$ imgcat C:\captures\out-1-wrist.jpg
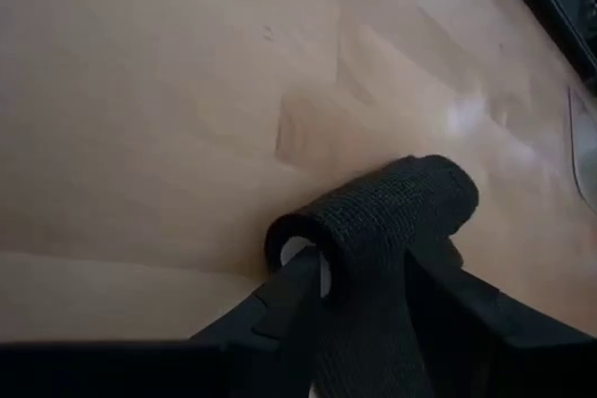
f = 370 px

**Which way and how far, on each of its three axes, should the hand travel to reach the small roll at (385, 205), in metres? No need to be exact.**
0.01 m to the right / 0.00 m up / 0.03 m forward.

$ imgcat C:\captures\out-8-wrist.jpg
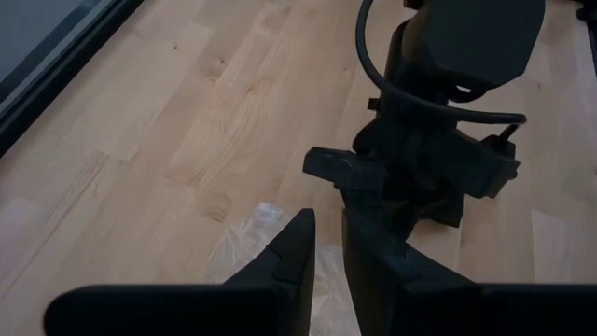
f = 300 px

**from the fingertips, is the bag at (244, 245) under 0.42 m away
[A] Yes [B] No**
[A] Yes

